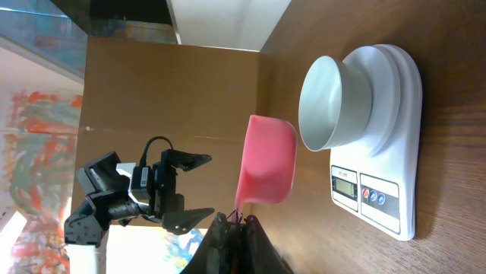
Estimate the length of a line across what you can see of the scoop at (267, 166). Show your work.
Physical size ~ 3.9 cm
Edges: (262, 203), (275, 119)
Size in the image = sqrt((275 - 262)**2 + (203 - 119)**2) = 85 px
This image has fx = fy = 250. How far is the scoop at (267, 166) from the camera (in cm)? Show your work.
Distance = focal length * physical size / size in the image = 250 * 3.9 / 85 = 11.5 cm
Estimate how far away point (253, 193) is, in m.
0.107
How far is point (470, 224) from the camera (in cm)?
20.6
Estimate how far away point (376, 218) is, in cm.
29.3
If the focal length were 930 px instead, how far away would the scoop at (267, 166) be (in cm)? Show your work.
Distance = focal length * physical size / size in the image = 930 * 3.9 / 85 = 42.7 cm
